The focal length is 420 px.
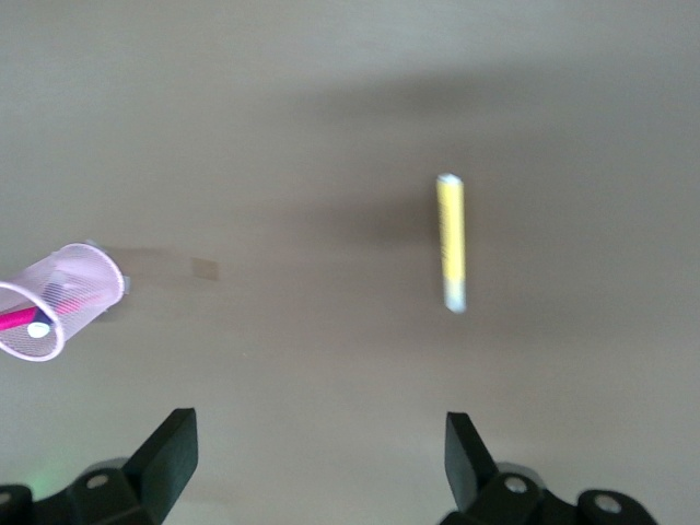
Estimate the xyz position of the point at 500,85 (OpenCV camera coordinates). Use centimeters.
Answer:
(11.4, -13.8, 32.6)

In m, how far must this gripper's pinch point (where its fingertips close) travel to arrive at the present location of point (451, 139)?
0.263

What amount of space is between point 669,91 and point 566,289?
0.176 meters

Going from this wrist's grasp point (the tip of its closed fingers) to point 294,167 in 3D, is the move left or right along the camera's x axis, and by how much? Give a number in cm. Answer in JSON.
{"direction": "left", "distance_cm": 4.1}

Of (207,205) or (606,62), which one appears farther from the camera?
(207,205)

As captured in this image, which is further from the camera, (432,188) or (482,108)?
(432,188)

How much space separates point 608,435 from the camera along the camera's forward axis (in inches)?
18.04

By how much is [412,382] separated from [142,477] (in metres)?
0.384

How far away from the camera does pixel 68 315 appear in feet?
1.271

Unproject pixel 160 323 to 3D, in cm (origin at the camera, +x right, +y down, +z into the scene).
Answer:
(-22.4, 6.9, 48.9)

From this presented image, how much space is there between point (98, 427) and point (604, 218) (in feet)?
2.232

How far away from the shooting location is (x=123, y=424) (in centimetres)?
58.5

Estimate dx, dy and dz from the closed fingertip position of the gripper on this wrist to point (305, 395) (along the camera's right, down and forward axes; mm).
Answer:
(-45, 96, 339)

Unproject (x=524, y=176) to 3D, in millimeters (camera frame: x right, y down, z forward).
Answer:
(144, -73, 353)

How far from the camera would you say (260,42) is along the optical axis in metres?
0.339

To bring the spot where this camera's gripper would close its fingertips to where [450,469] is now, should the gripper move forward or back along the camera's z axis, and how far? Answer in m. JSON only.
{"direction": "back", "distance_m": 0.023}

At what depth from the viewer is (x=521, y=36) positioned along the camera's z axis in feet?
1.014

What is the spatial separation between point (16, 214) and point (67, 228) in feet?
0.198

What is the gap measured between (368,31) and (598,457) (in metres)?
0.502

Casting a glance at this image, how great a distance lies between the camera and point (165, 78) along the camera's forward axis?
0.364 m

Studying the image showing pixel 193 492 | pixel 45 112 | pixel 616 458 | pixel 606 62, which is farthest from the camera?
pixel 193 492

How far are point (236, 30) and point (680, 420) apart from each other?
56.6 centimetres

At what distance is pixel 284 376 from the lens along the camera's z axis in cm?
49.4

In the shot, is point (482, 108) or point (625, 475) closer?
point (482, 108)

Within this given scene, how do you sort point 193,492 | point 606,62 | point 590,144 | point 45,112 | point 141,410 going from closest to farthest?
point 606,62 → point 590,144 → point 45,112 → point 141,410 → point 193,492

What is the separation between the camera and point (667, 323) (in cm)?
38.9

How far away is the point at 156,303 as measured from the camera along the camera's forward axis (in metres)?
0.478
